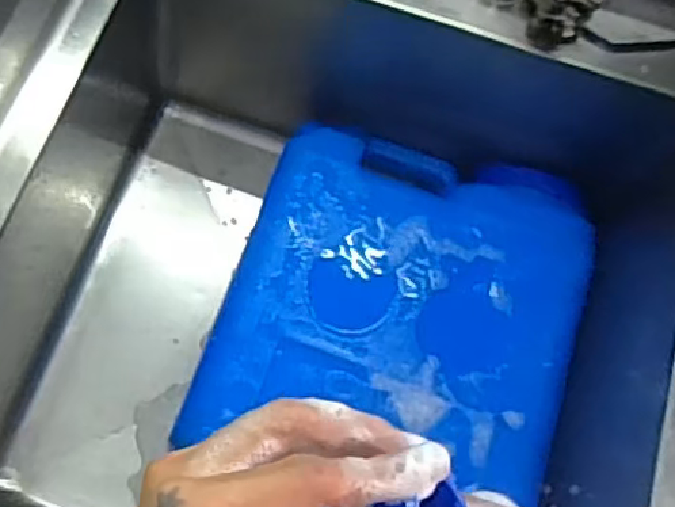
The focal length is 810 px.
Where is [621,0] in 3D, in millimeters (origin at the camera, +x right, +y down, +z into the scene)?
(247, -228, 776)

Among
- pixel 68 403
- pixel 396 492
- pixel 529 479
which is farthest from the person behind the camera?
pixel 68 403

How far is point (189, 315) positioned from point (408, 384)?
27.6 cm

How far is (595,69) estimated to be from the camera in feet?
2.441

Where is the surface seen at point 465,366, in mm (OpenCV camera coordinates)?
(107, 99, 751)

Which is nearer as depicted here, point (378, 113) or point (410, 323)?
point (410, 323)

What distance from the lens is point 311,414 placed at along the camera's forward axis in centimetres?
28.0

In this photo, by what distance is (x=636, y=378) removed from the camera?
0.797 meters

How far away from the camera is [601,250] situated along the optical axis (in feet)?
2.795

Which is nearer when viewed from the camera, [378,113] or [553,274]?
[553,274]

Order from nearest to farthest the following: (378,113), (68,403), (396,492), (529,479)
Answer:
(396,492) → (529,479) → (68,403) → (378,113)

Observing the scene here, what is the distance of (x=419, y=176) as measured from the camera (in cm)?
86.6

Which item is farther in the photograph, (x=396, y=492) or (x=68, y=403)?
(x=68, y=403)

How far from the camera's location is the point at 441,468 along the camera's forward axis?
0.890 feet

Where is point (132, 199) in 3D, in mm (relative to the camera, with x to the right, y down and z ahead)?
(-239, -62, 913)

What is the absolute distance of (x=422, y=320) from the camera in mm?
763

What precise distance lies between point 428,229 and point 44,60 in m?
0.389

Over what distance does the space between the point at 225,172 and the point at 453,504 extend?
0.721 metres

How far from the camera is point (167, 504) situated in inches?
9.60

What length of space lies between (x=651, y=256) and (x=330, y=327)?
0.297 m

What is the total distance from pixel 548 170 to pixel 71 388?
54.6cm

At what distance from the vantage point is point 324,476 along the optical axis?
0.256 meters

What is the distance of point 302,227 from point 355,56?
0.752 feet
